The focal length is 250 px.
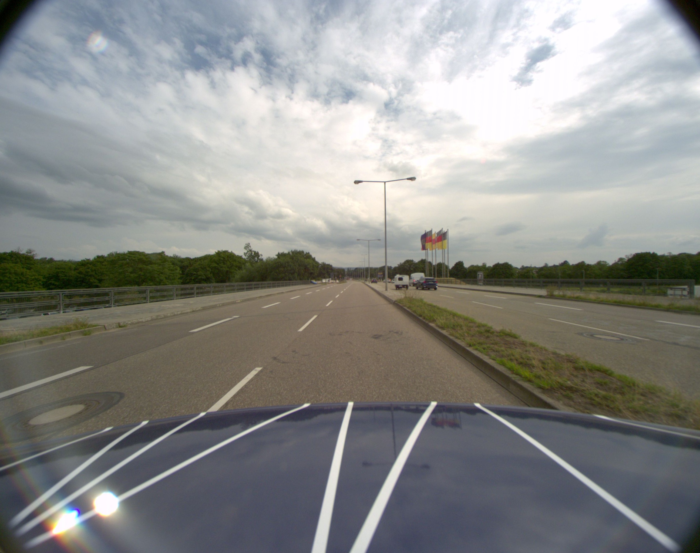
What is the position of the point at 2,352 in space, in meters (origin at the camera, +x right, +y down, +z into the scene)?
(-8.57, 1.80, 6.04)

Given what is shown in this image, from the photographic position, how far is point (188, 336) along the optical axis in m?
7.85

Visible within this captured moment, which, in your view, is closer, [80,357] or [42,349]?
[80,357]

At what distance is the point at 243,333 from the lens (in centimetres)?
797

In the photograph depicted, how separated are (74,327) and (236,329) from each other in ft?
16.4

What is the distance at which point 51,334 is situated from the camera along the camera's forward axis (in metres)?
7.39

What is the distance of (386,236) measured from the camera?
22534 mm

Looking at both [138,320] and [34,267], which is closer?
[138,320]

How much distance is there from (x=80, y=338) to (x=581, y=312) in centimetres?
2033

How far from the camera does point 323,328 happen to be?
324 inches

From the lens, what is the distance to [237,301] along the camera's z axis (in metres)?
17.7

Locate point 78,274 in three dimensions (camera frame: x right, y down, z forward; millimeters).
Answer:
(-74699, -1269, 67289)

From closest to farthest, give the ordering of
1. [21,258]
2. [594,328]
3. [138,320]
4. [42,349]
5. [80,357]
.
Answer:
[80,357]
[42,349]
[594,328]
[138,320]
[21,258]

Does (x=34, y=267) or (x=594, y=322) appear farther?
(x=34, y=267)

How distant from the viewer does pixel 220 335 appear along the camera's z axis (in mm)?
7762

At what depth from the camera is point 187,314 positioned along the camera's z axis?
12.5m

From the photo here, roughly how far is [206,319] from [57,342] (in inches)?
177

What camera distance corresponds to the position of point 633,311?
40.8ft

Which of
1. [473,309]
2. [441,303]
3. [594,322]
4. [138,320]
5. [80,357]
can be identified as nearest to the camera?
[80,357]

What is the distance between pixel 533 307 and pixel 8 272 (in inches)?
3658

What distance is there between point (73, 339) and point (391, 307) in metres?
12.0

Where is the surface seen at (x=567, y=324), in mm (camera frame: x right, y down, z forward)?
(7610, 1604, 8650)

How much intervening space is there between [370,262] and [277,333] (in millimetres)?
50521
